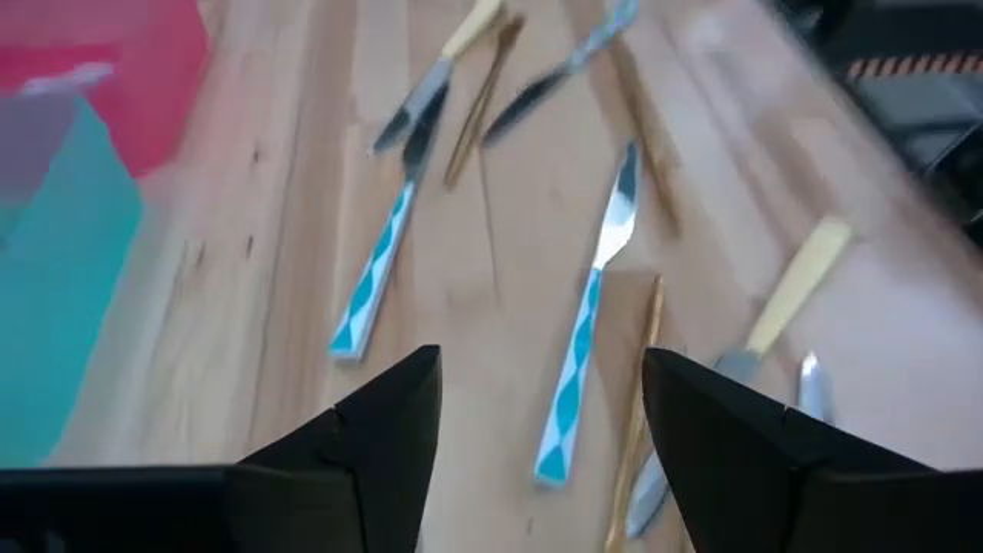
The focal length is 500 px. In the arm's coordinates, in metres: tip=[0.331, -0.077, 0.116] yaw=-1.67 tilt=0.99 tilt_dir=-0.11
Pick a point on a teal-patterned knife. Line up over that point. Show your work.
Teal-patterned knife: at (555, 460)
Going straight down, the gripper lands at: (515, 501)
Offset right in the picture ≈ 0.017 m
Offset up in the picture ≈ 0.015 m
Picture right, in the arm's axes = (cos(yaw), sin(yaw)) = (cos(-1.67), sin(-1.67)) = (-0.099, -0.995)
Picture up, in the arm's axes = (-sin(yaw), cos(yaw)) = (0.995, -0.099)
Move = offset right × picture right + offset up × picture up = 0.017 × (-0.099, -0.995) + 0.015 × (0.995, -0.099) = (0.013, -0.018) m
Goal = tip + move = (0.331, -0.077) + (0.013, -0.018) = (0.344, -0.095) m
Length of the move = √(0.013² + (-0.018)²) = 0.022 m
Lined up before moving (within 0.02 m)? 0.022 ≥ 0.02, so no
